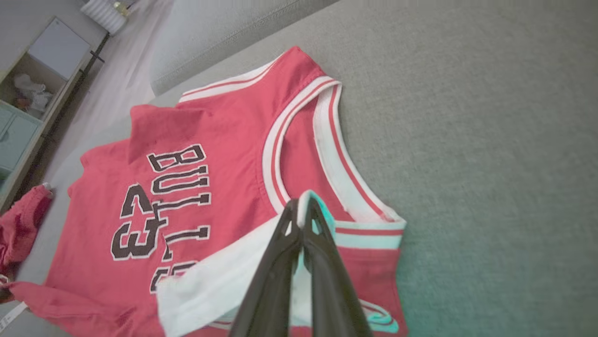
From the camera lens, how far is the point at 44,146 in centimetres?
195.2

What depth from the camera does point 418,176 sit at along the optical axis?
0.500 ft

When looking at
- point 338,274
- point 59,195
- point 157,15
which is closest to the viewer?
point 338,274

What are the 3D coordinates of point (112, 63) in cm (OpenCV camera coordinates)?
(-178.3, -117.9, 211.5)

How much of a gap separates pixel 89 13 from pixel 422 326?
3923 millimetres

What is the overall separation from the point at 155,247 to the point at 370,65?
0.874ft

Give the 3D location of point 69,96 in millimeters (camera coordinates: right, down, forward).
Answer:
(-2286, -901, 2182)

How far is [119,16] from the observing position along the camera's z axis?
2.58 m

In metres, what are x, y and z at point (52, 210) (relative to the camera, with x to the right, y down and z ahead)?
(-0.448, 0.042, 0.397)

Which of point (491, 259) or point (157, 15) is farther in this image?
point (157, 15)

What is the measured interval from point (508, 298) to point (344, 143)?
13.5 cm

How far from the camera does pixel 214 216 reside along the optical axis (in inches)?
7.88

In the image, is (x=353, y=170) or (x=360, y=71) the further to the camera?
(x=360, y=71)

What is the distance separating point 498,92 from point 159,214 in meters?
0.29

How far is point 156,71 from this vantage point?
554 millimetres

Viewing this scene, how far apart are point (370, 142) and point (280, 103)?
0.316 feet

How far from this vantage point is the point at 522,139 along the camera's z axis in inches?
5.36

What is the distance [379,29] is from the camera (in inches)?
8.82

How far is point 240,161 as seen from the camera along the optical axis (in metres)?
0.21

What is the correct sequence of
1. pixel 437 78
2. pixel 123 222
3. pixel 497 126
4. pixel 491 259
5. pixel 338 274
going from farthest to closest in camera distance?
pixel 123 222 > pixel 437 78 > pixel 497 126 > pixel 491 259 > pixel 338 274

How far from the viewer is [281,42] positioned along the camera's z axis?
0.978 ft

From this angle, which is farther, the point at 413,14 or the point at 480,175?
the point at 413,14

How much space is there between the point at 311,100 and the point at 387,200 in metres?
0.12
